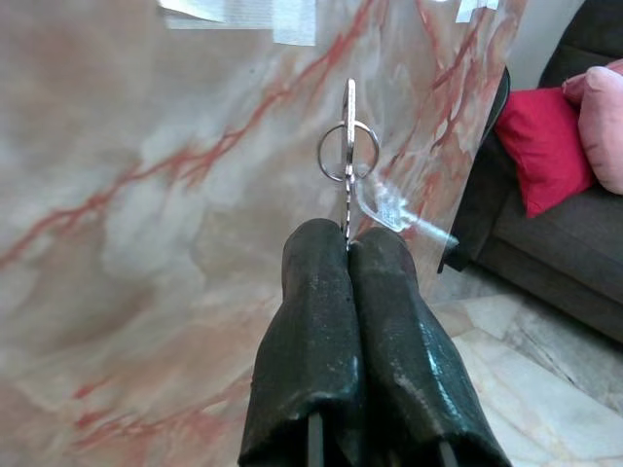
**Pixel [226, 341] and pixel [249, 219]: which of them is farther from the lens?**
pixel [226, 341]

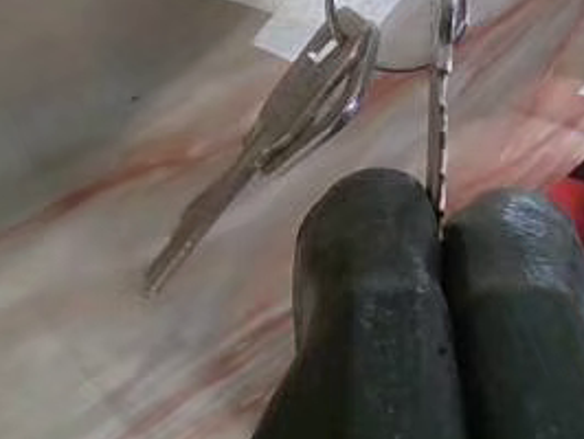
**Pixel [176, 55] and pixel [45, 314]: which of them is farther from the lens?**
pixel [45, 314]

